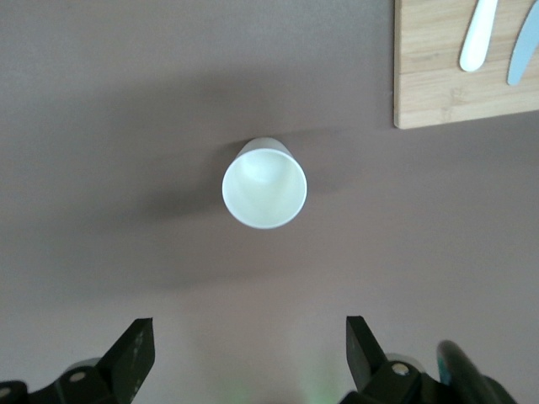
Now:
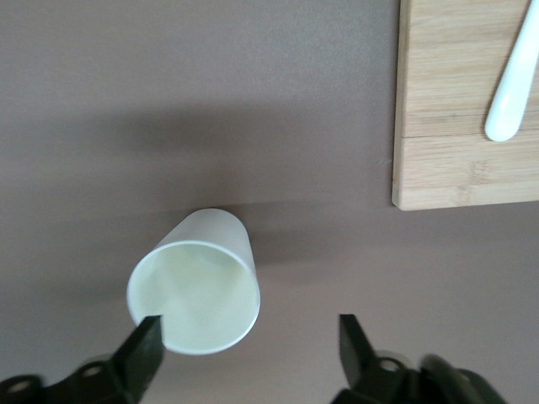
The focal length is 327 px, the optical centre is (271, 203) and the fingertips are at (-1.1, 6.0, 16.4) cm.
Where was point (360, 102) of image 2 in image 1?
[368, 49]
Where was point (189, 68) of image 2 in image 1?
[243, 34]
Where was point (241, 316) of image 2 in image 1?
[292, 204]
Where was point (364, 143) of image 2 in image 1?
[371, 81]
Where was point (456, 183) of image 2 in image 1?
[440, 106]
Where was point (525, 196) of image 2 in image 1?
[493, 112]
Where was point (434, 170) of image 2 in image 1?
[424, 97]
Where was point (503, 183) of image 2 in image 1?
[475, 103]
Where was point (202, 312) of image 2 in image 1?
[264, 207]
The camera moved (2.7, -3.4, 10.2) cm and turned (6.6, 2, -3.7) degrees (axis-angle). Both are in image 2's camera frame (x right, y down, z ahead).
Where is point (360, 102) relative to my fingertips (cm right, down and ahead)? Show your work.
Match in image 1: (368, 49)
Lens distortion: small
With the camera's turn undone = (368, 49) rotated by (-6.6, -2, 3.7) degrees = (360, 100)
Shift in y = 100 - 102 = -2 px, too small to triangulate
Depth by eye ≈ 23.0 cm
Right of the camera = (x - centre x) * depth / focal length = (360 - 271) * 23.0 / 327 = 6.3 cm
Down from the camera = (y - centre y) * depth / focal length = (102 - 203) * 23.0 / 327 = -7.1 cm
From the fingertips = (right, down, depth) - fingertips = (6.3, -7.1, 23.0) - (-1.1, 6.0, 16.4) = (7.4, -13.1, 6.6) cm
Between the fingers? no
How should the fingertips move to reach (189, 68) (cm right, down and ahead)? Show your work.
Match in image 1: (243, 34)
Lens distortion: small
With the camera's turn undone = (243, 34) rotated by (-6.6, -2, 3.7) degrees = (242, 77)
Shift in x = 242 - 189 = 53 px
Pixels from centre = 242 - 271 = -29 px
Depth = (focal length * move right - pixels from centre * move ahead) / shift = (327 * 2.7 - (-29) * 10.2) / 53 = (882.9 - (-295.8)) / 53 = 1178.7 / 53 = 22.2 cm
Right of the camera = (x - centre x) * depth / focal length = (189 - 271) * 22.2 / 327 = -5.6 cm
Down from the camera = (y - centre y) * depth / focal length = (68 - 203) * 22.2 / 327 = -9.2 cm
From the fingertips = (right, down, depth) - fingertips = (-5.6, -9.2, 22.2) - (-1.1, 6.0, 16.4) = (-4.5, -15.2, 5.8) cm
Between the fingers? no
